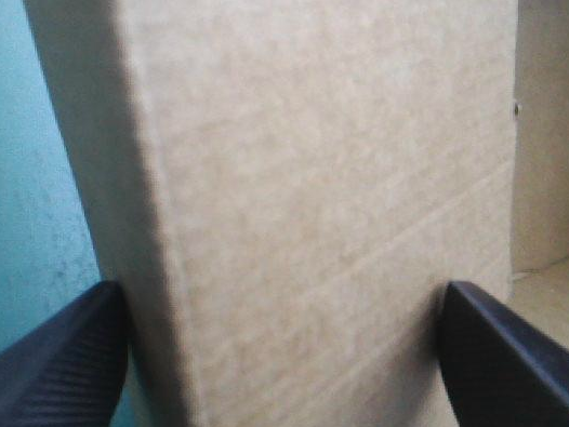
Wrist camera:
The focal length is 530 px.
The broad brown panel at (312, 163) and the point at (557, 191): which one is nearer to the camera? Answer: the broad brown panel at (312, 163)
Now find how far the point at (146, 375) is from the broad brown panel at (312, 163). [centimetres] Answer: ~5.7 cm
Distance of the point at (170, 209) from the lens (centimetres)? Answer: ~7.8 cm
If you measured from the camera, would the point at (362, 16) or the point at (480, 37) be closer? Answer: the point at (362, 16)
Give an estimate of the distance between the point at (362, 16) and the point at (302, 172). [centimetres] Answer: ~3.1 cm
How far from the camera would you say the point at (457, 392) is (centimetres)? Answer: ~11.3 cm
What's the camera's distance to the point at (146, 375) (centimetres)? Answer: ~11.3 cm
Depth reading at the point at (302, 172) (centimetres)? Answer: ~9.2 cm
